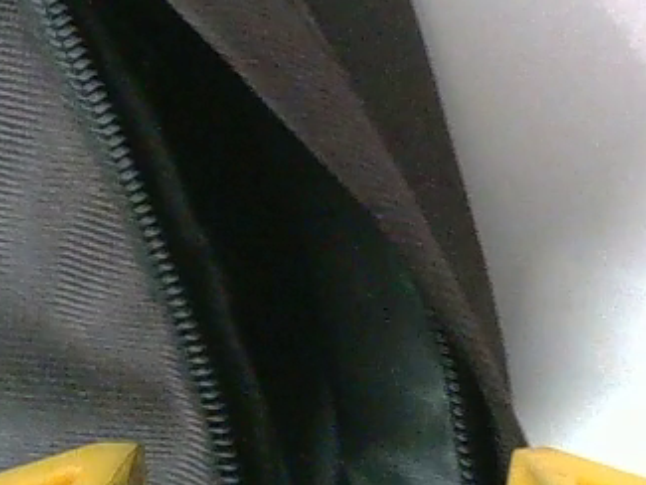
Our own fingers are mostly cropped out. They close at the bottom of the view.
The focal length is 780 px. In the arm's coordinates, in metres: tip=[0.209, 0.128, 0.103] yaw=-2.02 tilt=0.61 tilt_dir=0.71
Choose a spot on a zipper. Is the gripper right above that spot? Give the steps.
Zipper: at (66, 38)
Spot straight below the gripper: (554, 274)
Gap right in the picture ≈ -0.057 m
Gap up in the picture ≈ 0.050 m
Picture right, in the arm's axes = (cos(yaw), sin(yaw)) = (cos(-2.02), sin(-2.02)) = (-0.434, -0.901)
Picture up, in the arm's axes = (-sin(yaw), cos(yaw)) = (0.901, -0.434)
Move = gap right * picture right + gap up * picture up = -0.057 * (-0.434, -0.901) + 0.050 * (0.901, -0.434) = (0.070, 0.030) m
Target = tip + move = (0.209, 0.128) + (0.070, 0.030) = (0.279, 0.158) m
Length of the move = sqrt(0.070^2 + 0.030^2) = 0.076 m
Lined up (within 0.02 m)? 0.076 >= 0.02, so no
